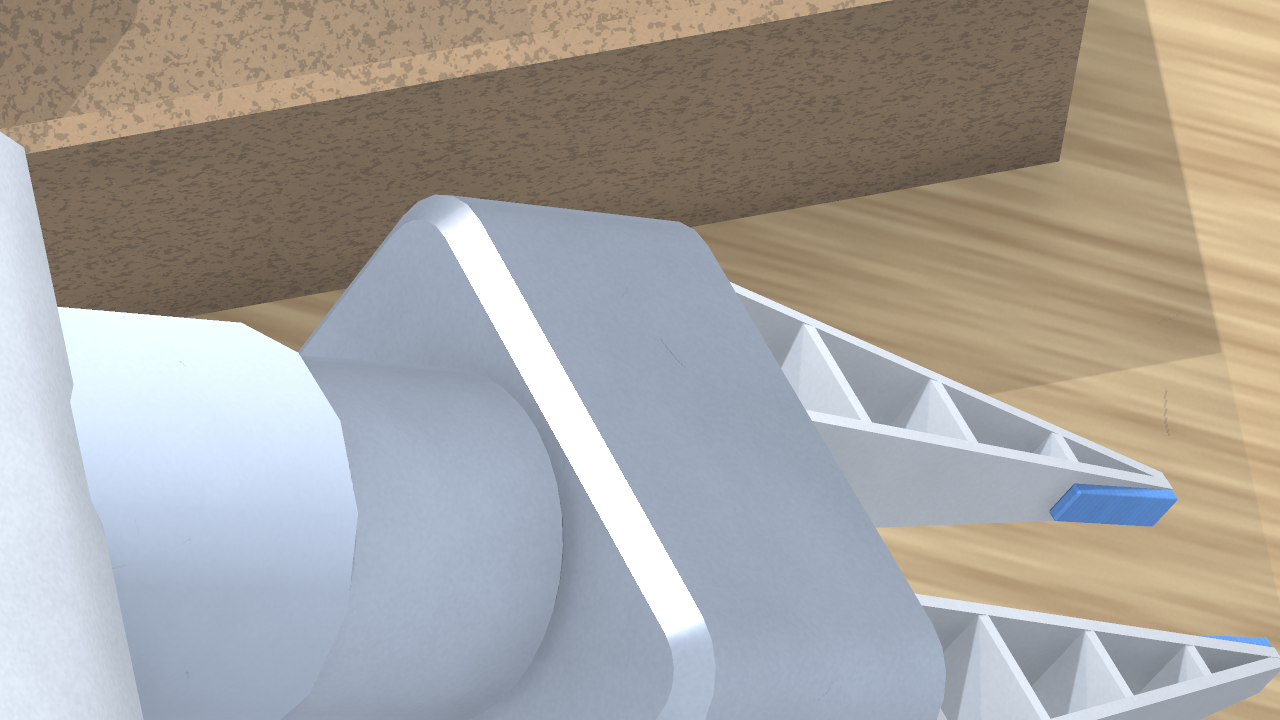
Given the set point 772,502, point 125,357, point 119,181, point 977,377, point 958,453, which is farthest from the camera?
point 977,377

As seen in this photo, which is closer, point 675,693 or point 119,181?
point 675,693

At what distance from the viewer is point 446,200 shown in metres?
0.694

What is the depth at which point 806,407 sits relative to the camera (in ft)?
2.488

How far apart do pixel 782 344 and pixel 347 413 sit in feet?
0.442

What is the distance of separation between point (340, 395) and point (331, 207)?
0.986 ft

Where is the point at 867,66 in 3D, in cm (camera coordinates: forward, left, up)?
(91.9, -4.4, 5.7)

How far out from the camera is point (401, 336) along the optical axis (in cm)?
69.5

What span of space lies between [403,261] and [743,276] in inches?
12.05

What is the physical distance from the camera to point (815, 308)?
0.994 metres

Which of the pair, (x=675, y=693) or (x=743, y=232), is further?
(x=743, y=232)

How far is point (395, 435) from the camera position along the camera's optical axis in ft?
2.123

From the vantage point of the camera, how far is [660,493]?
2.189 feet

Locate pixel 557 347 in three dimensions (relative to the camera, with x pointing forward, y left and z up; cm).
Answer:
(67.8, 1.2, 0.2)

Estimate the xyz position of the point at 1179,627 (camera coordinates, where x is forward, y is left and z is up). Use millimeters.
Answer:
(973, -111, -55)

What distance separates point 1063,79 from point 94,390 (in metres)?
0.378

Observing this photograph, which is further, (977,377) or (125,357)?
(977,377)

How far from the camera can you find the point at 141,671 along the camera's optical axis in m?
0.614

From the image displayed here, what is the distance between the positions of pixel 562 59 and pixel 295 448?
26.7 cm

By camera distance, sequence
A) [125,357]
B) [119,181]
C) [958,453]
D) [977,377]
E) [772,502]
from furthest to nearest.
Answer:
[977,377]
[119,181]
[958,453]
[772,502]
[125,357]

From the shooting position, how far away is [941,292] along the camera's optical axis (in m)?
0.994

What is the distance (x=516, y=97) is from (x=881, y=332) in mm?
126

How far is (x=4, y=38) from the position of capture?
1.012 metres
